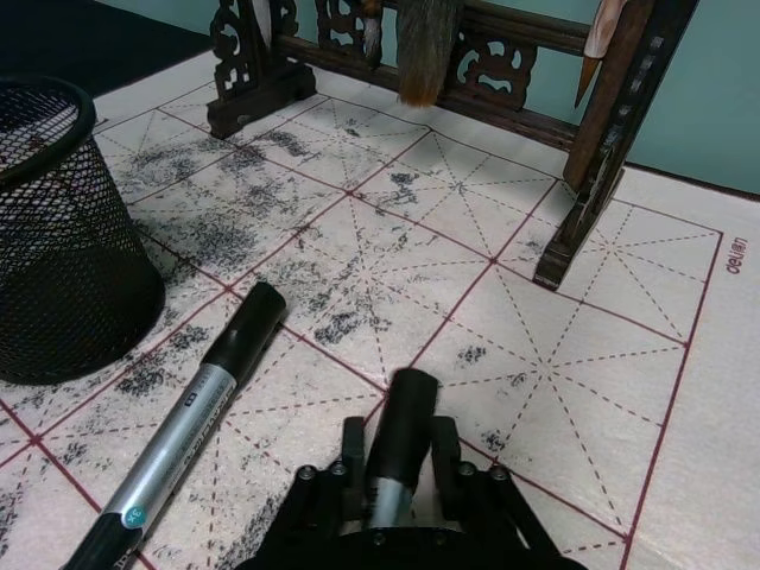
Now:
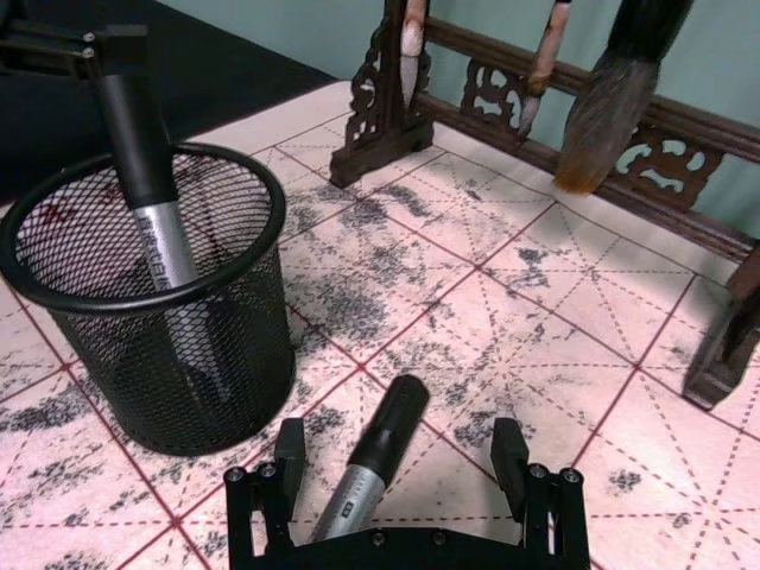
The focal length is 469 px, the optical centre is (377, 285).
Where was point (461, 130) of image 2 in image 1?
[325, 66]
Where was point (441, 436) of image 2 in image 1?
[301, 338]
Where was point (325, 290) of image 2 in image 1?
[199, 228]
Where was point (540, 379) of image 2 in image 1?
[400, 280]
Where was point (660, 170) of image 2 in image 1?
[490, 73]
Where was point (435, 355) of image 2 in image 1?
[301, 272]
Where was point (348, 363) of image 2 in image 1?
[215, 287]
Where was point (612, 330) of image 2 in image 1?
[473, 233]
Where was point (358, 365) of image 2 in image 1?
[225, 287]
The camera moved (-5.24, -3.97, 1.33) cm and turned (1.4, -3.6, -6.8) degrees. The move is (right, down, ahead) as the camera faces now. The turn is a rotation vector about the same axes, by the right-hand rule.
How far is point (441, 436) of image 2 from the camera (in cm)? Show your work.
Same point in image 1: (301, 338)
Lens distortion: small
Without the rotation = (301, 338) rotated by (-1.4, 3.6, 6.8) degrees = (324, 342)
Parallax in x = 324 − 441 = -117 px
Pixels from centre = 324 − 377 = -53 px
Depth = (focal length × move right − pixels from centre × move ahead) / parallax = (469 × (-5.24) − (-53) × 1.33) / (-117) = (-2457.56 − (-70.49)) / (-117) = -2387.07 / (-117) = 20.4 cm
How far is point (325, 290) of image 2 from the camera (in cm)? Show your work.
Same point in image 1: (199, 228)
Lens distortion: small
Without the rotation = (199, 228) rotated by (-1.4, 3.6, 6.8) degrees = (239, 222)
Parallax in x = 239 − 325 = -86 px
Pixels from centre = 239 − 377 = -138 px
Depth = (focal length × move right − pixels from centre × move ahead) / parallax = (469 × (-5.24) − (-138) × 1.33) / (-86) = (-2457.56 − (-183.54)) / (-86) = -2274.02 / (-86) = 26.4 cm
